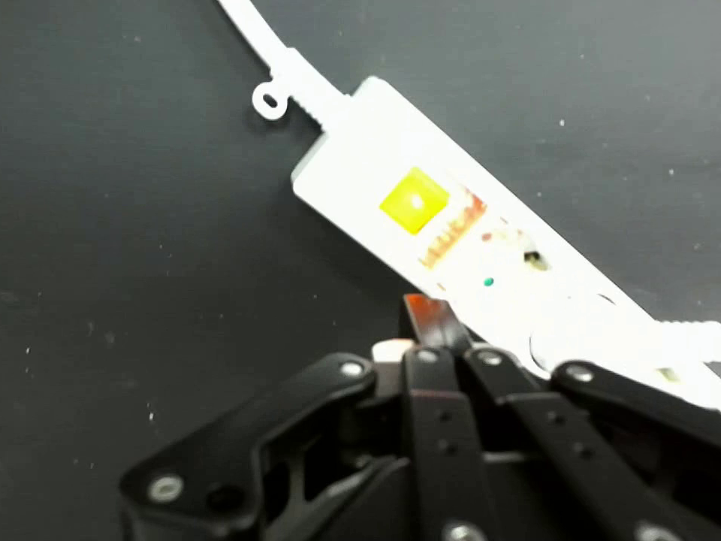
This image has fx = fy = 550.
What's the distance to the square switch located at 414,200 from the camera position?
0.227m
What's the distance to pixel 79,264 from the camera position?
0.234m
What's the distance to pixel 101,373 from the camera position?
0.254m
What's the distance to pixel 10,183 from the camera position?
0.219m
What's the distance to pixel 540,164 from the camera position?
0.241m
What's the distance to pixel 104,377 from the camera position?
0.255m
